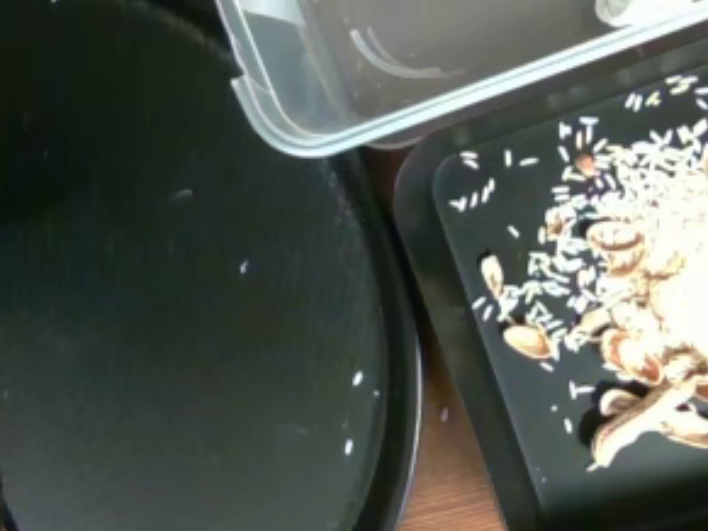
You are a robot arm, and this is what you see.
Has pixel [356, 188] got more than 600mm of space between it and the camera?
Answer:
no
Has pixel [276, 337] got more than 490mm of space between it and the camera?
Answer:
no
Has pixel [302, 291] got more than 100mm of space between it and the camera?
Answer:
yes
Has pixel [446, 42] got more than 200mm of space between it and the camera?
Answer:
yes
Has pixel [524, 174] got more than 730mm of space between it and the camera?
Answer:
no
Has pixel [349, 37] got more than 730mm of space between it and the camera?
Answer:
no
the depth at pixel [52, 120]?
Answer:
roughly 343mm
